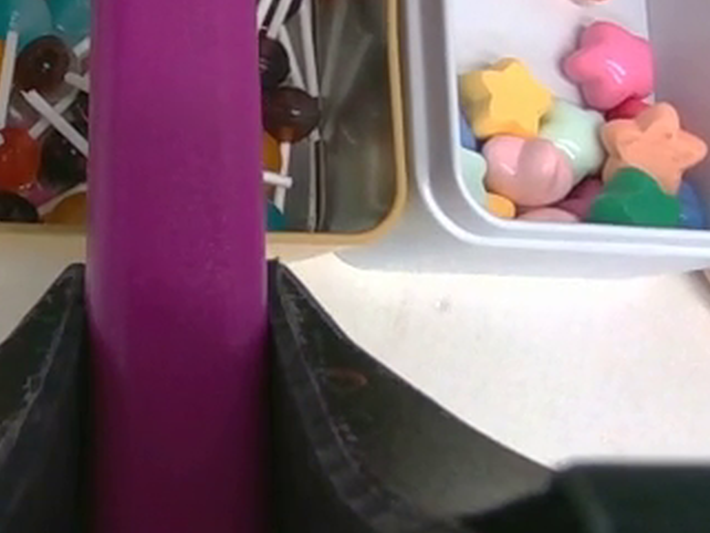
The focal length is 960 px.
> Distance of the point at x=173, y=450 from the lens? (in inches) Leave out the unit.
4.2
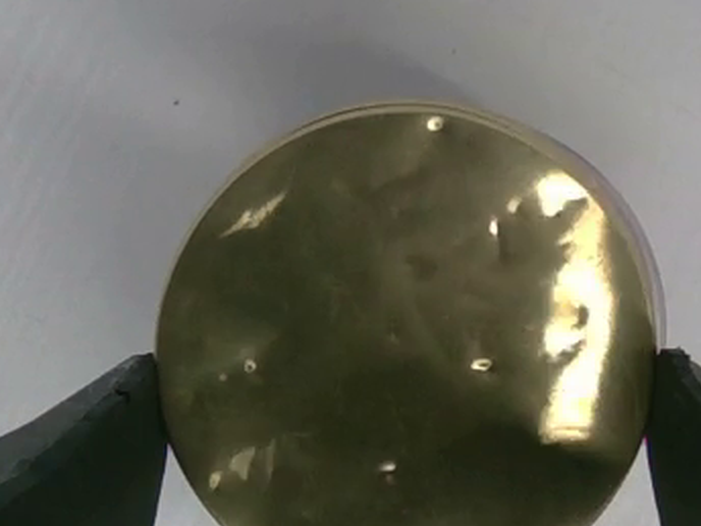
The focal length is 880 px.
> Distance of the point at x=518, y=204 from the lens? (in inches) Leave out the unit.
5.1
